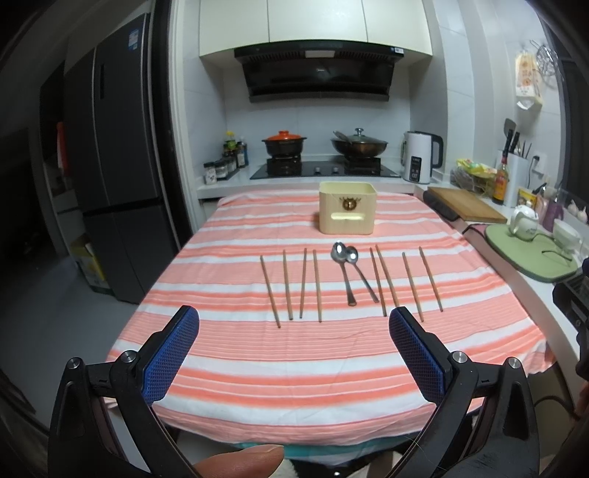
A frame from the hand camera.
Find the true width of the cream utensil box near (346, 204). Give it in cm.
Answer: 15.9 cm
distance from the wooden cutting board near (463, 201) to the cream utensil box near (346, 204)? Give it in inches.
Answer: 19.1 in
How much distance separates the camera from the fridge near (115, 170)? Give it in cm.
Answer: 91.2 cm
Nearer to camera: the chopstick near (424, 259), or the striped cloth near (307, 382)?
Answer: The striped cloth
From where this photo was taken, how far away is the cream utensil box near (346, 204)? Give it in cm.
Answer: 60.3 cm
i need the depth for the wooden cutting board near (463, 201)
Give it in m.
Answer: 0.651 m
